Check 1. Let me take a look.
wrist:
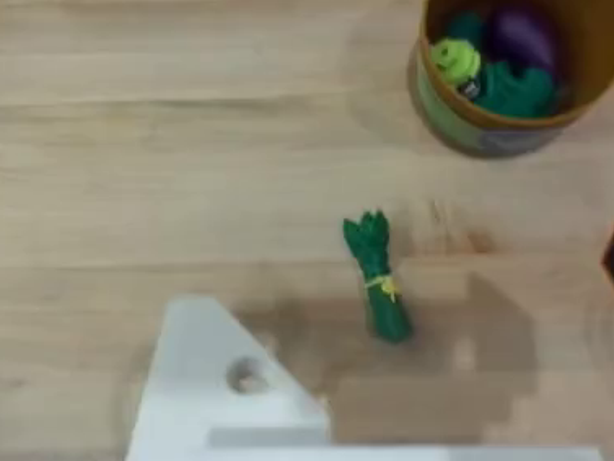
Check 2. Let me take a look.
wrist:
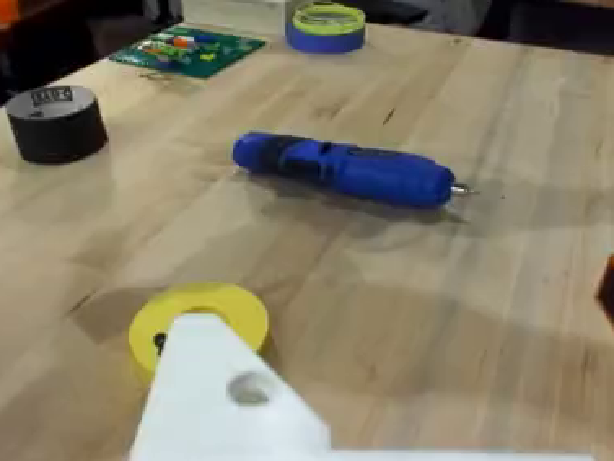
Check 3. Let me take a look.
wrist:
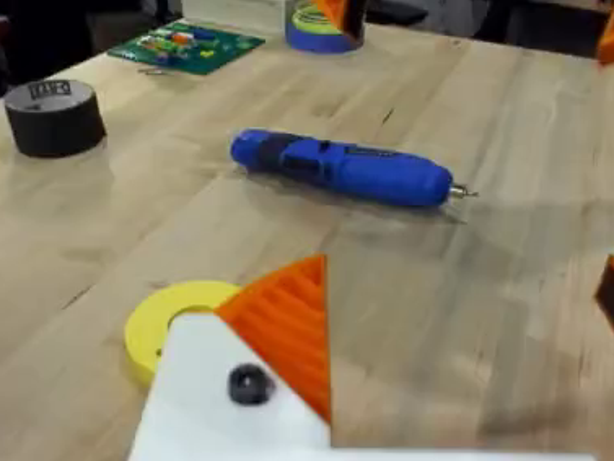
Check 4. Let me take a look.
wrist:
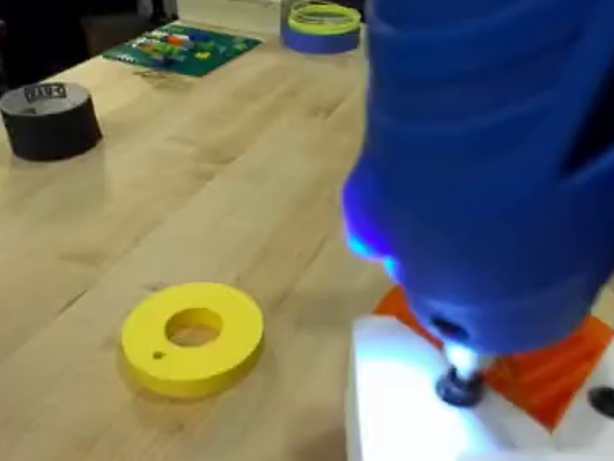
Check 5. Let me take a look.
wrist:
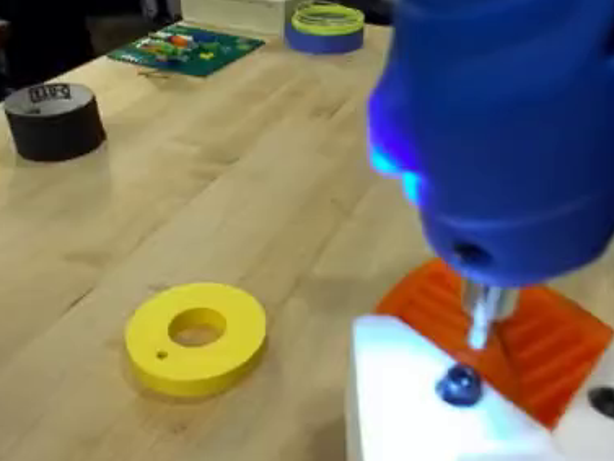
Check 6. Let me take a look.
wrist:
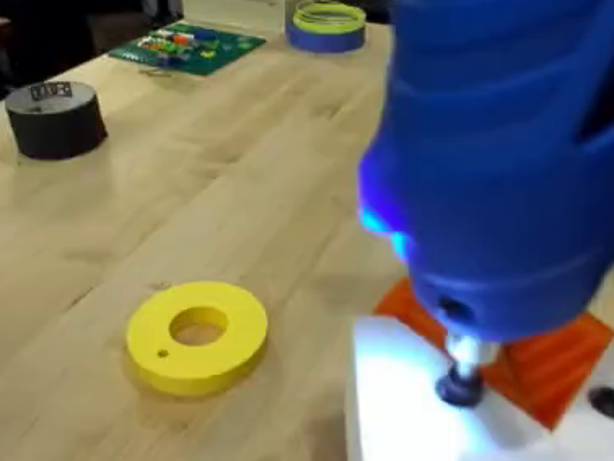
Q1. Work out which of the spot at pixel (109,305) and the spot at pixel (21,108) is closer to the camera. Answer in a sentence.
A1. Depth-wise, of the spot at pixel (109,305) and the spot at pixel (21,108), the nearer is the spot at pixel (109,305).

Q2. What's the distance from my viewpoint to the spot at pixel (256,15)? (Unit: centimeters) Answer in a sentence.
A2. The spot at pixel (256,15) is at a depth of 94.6 cm.

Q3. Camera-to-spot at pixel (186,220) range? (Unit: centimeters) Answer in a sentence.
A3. The estimated depth of the spot at pixel (186,220) from the camera is 51.3 cm.

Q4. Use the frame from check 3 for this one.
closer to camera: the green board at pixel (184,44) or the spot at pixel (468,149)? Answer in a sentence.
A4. Of the two, the green board at pixel (184,44) and the spot at pixel (468,149), the one nearest the camera is the spot at pixel (468,149).

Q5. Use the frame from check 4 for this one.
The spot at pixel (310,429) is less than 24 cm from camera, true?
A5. No

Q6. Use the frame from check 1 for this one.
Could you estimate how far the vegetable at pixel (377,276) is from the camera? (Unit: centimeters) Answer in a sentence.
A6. The camera sees the vegetable at pixel (377,276) at a depth of 45.5 cm.

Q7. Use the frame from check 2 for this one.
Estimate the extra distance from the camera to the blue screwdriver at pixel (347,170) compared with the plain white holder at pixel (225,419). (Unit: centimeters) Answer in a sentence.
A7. From the viewpoint, the blue screwdriver at pixel (347,170) is farther than the plain white holder at pixel (225,419) by approximately 40.0 cm.

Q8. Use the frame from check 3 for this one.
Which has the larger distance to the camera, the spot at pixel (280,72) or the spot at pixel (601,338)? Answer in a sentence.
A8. Measured from the camera, the farther of the spot at pixel (280,72) and the spot at pixel (601,338) is the spot at pixel (280,72).

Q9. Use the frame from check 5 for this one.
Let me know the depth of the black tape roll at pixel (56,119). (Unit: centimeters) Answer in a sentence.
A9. In camera coordinates, the black tape roll at pixel (56,119) has a depth of 58.2 cm.

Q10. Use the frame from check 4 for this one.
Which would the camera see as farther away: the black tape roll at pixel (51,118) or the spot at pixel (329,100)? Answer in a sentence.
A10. Seen from the camera, of the black tape roll at pixel (51,118) and the spot at pixel (329,100) the further one is the spot at pixel (329,100).

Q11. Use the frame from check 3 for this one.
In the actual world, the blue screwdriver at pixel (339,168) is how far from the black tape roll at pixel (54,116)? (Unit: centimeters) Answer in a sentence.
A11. A straight line from the blue screwdriver at pixel (339,168) to the black tape roll at pixel (54,116) would be 28.3 cm long.

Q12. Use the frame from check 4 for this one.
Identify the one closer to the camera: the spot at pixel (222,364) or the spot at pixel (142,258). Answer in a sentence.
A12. Between the spot at pixel (222,364) and the spot at pixel (142,258), the lens is nearest to the spot at pixel (222,364).

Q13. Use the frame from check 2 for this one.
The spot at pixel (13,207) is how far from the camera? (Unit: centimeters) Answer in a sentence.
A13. The distance between the camera and the spot at pixel (13,207) comes out to 53.8 cm.

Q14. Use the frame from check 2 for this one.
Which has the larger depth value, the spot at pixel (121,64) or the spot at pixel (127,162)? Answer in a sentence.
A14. As for the spot at pixel (121,64) and the spot at pixel (127,162), the farther away is the spot at pixel (121,64).

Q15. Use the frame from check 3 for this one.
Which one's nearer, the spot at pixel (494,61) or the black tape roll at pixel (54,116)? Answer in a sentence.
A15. Of the black tape roll at pixel (54,116) and the spot at pixel (494,61), the one nearer the lens is the black tape roll at pixel (54,116).

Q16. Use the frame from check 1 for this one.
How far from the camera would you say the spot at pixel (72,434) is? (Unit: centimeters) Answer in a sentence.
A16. As far as I can tell, the spot at pixel (72,434) is 43.9 cm from the camera.

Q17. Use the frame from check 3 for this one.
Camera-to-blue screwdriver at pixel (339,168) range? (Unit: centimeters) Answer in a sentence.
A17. The blue screwdriver at pixel (339,168) has a depth from the camera of 52.5 cm.

